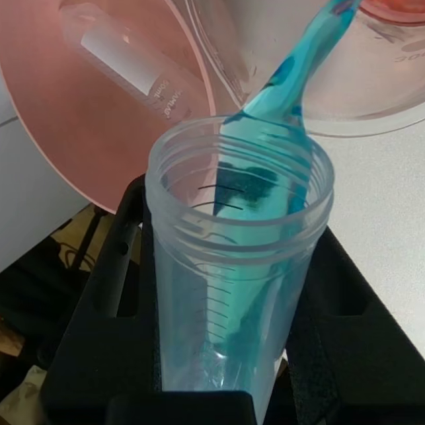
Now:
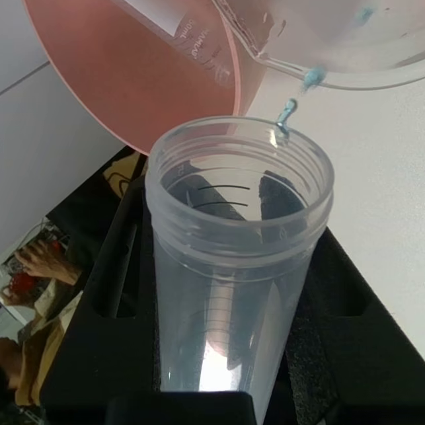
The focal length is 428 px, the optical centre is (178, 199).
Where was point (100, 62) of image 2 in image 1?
[68, 119]
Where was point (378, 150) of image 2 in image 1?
[339, 214]
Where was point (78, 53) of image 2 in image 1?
[47, 109]
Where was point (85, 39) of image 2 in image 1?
[55, 95]
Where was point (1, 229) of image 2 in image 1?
out of view
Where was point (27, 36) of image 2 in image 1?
out of view
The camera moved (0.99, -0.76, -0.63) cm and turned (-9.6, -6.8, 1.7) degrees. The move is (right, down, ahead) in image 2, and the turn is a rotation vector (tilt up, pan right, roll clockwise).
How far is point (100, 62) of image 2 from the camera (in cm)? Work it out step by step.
Same point in image 1: (68, 119)
Lens distortion: small
Corrected for the turn = (68, 119) rotated by (9.6, 6.8, -1.7) degrees = (114, 47)
Disparity in y = 47 − 62 = -15 px
Pixels from centre = 47 − 199 = -152 px
Depth = (focal length × move down − pixels from centre × move ahead) ÷ disparity = (428 × (-0.76) − (-152) × (-0.63)) ÷ (-15) = (-325.28 − 95.76) ÷ (-15) = -421.04 ÷ (-15) = 28.1 cm
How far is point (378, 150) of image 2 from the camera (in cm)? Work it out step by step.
Same point in image 1: (339, 214)
Lens distortion: small
Corrected for the turn = (339, 214) rotated by (9.6, 6.8, -1.7) degrees = (401, 135)
Disparity in x = 401 − 378 = 23 px
Pixels from centre = 401 − 178 = 223 px
Depth = (focal length × move right − pixels from centre × move ahead) ÷ disparity = (428 × 0.99 − 223 × (-0.63)) ÷ 23 = (423.72 − (-140.49)) ÷ 23 = 564.21 ÷ 23 = 24.5 cm
